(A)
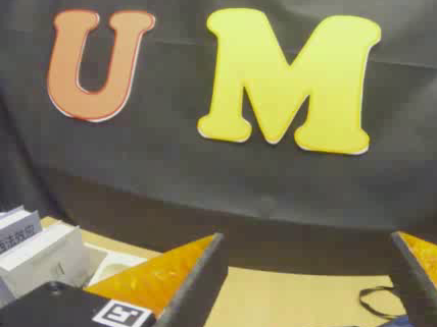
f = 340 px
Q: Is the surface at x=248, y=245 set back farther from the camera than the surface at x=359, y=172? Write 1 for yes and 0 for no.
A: 1
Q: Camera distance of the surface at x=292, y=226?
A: About 25.9 inches
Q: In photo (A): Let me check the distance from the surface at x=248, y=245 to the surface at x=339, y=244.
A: About 7.6 inches
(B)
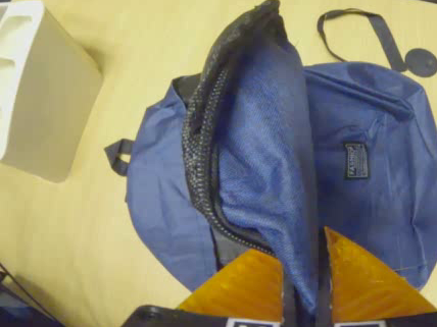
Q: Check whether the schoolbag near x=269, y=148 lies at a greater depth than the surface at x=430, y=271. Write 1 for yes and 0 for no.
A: 0
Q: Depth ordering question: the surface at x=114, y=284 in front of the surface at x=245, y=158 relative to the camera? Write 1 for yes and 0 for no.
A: 0
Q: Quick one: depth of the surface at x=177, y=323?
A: About 3.3 inches
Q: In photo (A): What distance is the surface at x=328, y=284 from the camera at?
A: About 27.5 inches
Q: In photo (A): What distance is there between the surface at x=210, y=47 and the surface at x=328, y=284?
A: About 25.7 inches
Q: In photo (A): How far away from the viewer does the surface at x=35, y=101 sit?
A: About 32.9 inches
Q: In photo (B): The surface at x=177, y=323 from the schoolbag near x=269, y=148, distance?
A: About 3.0 inches
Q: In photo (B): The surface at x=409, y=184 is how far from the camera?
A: About 14.0 inches
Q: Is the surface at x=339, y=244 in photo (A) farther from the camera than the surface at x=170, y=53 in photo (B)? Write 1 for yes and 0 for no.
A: 1
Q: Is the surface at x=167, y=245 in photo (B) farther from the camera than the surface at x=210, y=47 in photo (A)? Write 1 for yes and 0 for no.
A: 0
